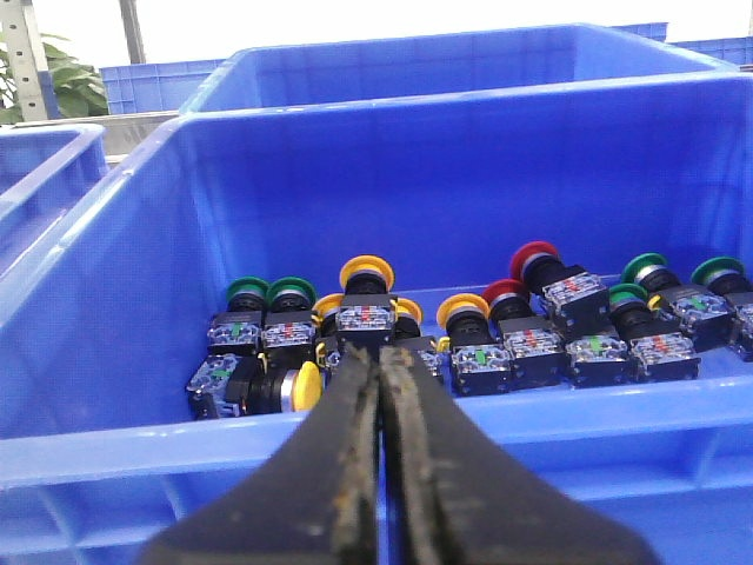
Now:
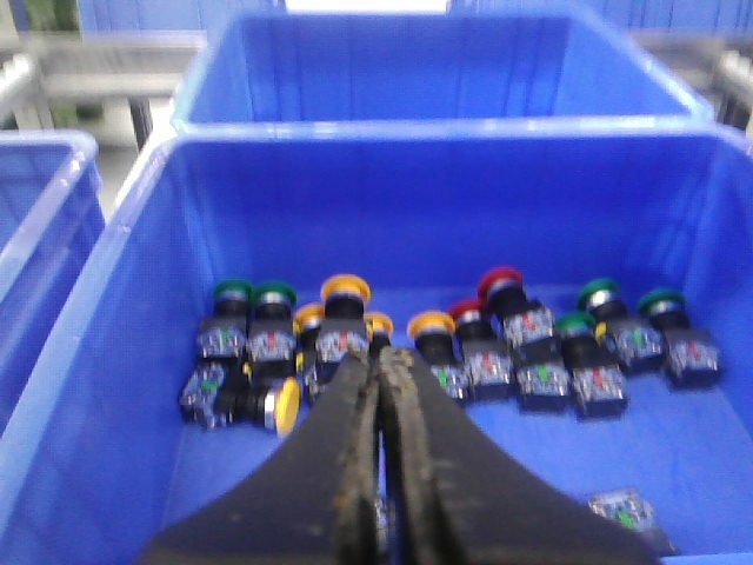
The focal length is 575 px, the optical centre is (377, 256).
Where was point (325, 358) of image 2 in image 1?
[346, 328]
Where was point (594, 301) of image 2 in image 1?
[642, 275]
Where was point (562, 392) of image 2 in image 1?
[620, 359]
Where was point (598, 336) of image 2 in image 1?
[651, 307]
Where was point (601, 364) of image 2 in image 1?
[661, 332]
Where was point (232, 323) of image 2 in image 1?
[246, 315]
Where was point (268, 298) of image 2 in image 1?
[285, 291]
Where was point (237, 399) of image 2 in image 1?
[250, 385]
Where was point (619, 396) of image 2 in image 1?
[686, 357]
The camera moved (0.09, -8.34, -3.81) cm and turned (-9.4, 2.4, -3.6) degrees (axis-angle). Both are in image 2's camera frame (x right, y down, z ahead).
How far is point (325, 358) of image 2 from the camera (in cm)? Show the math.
Same point in image 1: (346, 328)
Lens distortion: small
Corrected for the turn = (346, 328) rotated by (9.4, -2.4, 3.6) degrees = (321, 231)
Shift in y = 231 − 358 = -127 px
Pixels from centre = 231 − 256 = -25 px
Depth = (focal length × move down − pixels from centre × move ahead) ÷ shift = (575 × (-8.34) − (-25) × (-3.81)) ÷ (-127) = (-4795.5 − 95.25) ÷ (-127) = -4890.75 ÷ (-127) = 38.5 cm
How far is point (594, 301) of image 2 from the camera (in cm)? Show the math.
Same point in image 1: (642, 275)
Lens distortion: small
Corrected for the turn = (642, 275) rotated by (9.4, -2.4, 3.6) degrees = (616, 197)
Shift in y = 197 − 301 = -104 px
Pixels from centre = 197 − 256 = -59 px
Depth = (focal length × move down − pixels from centre × move ahead) ÷ shift = (575 × (-8.34) − (-59) × (-3.81)) ÷ (-104) = (-4795.5 − 224.79) ÷ (-104) = -5020.29 ÷ (-104) = 48.3 cm
